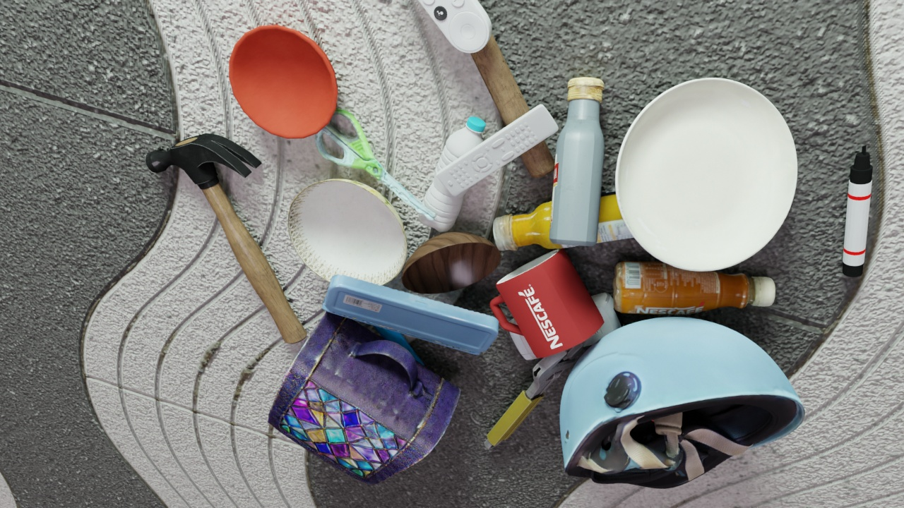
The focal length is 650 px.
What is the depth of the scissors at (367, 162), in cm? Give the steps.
Opposite edges: (338, 108), (431, 220)
True size across the line of sight ≈ 16.2 cm
Size in pixels = √((431 - 338)² + (220 - 108)²) = 146 px
Distance from the camera = focal length · true size / size in pixels = 650 · 16.2 / 146 = 72.1 cm
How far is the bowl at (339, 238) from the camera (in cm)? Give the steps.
Opposite edges: (288, 231), (405, 231)
True size across the line of sight ≈ 13.8 cm
Size in pixels = 405 - 288 = 117 px
Distance from the camera = focal length · true size / size in pixels = 650 · 13.8 / 117 = 76.7 cm
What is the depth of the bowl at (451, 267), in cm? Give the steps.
Opposite edges: (402, 283), (499, 250)
True size across the line of sight ≈ 12.0 cm
Size in pixels = √((499 - 402)² + (283 - 250)²) = 102 px
Distance from the camera = focal length · true size / size in pixels = 650 · 12.0 / 102 = 76.5 cm
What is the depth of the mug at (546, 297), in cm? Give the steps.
Opposite edges: (521, 266), (567, 349)
True size across the line of sight ≈ 11.0 cm
Size in pixels = √((567 - 521)² + (349 - 266)²) = 95 px
Distance from the camera = focal length · true size / size in pixels = 650 · 11.0 / 95 = 75.3 cm
